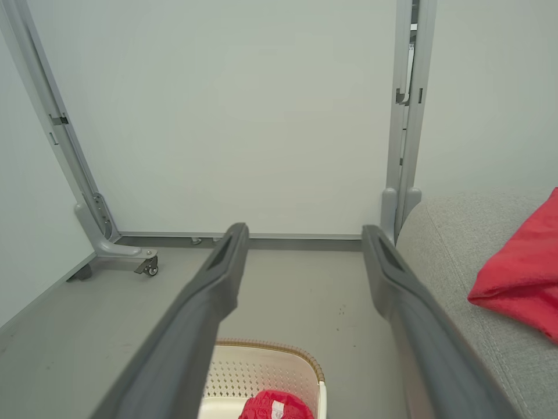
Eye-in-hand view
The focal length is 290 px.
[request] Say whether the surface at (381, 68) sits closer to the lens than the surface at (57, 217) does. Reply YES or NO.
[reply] YES
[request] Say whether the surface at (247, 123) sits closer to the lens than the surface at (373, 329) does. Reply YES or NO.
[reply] NO
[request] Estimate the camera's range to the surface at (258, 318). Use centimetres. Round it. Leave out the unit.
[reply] 74
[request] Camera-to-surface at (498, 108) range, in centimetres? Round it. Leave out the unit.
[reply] 65
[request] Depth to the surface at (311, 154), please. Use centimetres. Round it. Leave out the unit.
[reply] 80
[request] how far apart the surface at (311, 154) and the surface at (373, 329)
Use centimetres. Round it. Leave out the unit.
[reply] 48
